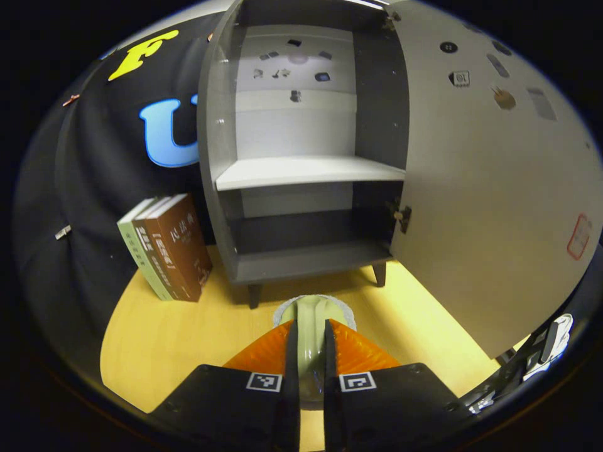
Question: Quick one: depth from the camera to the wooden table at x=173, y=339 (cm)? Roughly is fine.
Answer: About 31 centimetres.

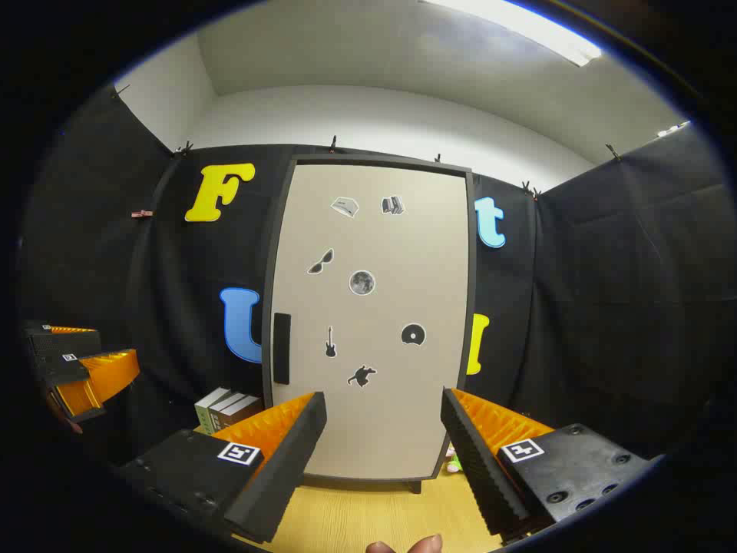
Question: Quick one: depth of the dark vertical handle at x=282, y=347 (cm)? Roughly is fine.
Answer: About 40 centimetres.

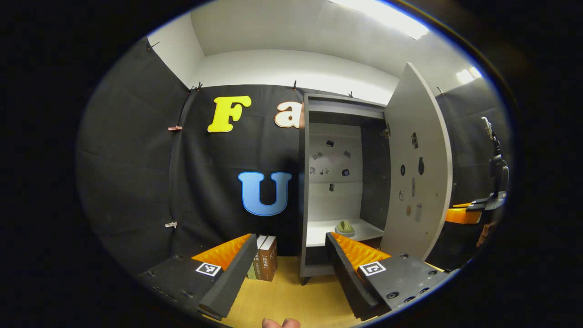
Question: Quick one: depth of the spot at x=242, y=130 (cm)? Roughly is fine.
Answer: About 86 centimetres.

